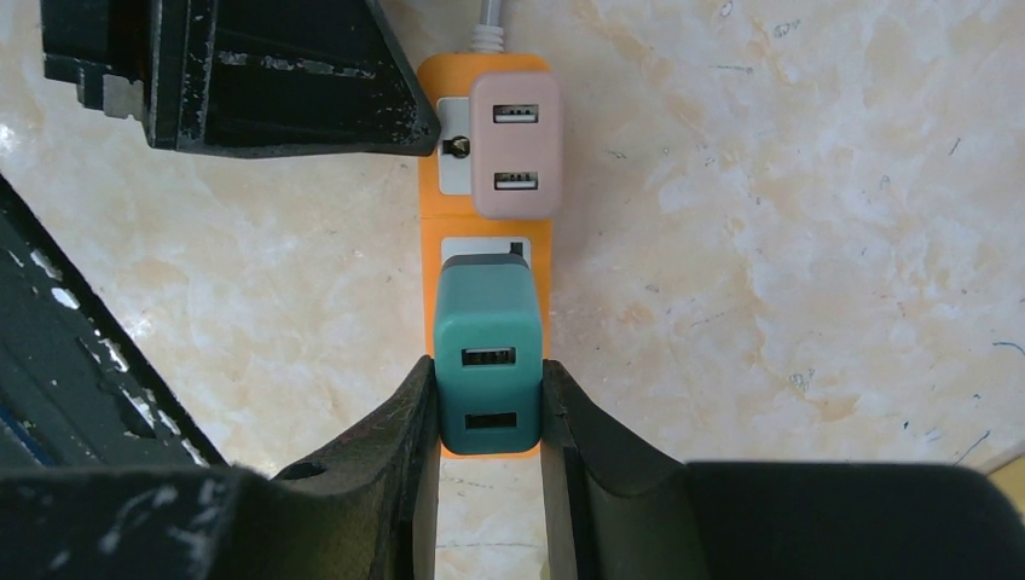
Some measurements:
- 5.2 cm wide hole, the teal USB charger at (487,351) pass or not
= yep
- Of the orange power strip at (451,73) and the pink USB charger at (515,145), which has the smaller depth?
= pink USB charger
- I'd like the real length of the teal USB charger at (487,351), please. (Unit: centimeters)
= 5.2
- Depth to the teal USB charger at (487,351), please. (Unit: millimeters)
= 121
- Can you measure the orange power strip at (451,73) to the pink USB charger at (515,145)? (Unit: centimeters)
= 5.5
